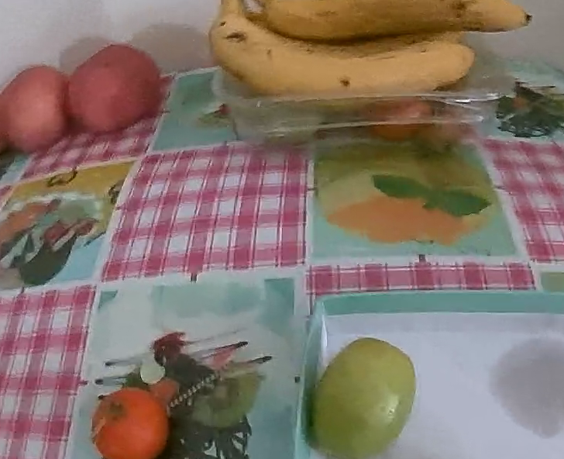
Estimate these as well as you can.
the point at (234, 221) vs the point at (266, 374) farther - the point at (234, 221)
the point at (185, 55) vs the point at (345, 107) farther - the point at (185, 55)
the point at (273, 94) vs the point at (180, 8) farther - the point at (180, 8)
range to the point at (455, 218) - 10 inches
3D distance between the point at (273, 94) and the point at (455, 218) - 5 inches
